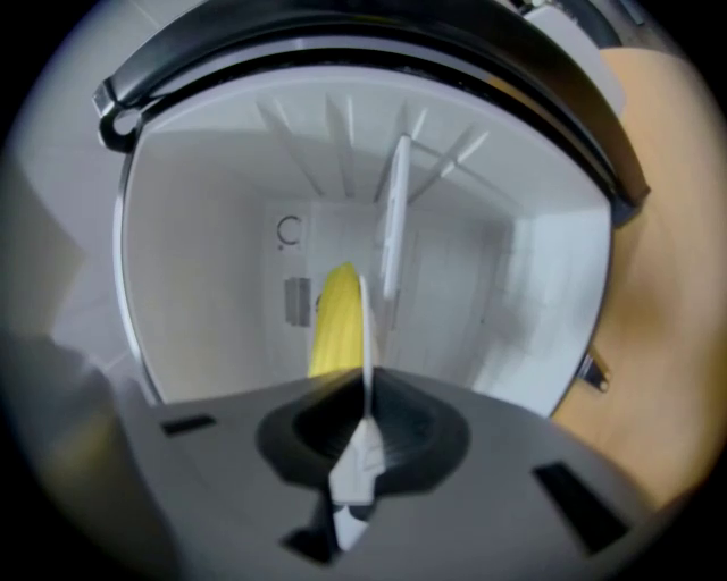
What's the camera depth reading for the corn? 130 millimeters.
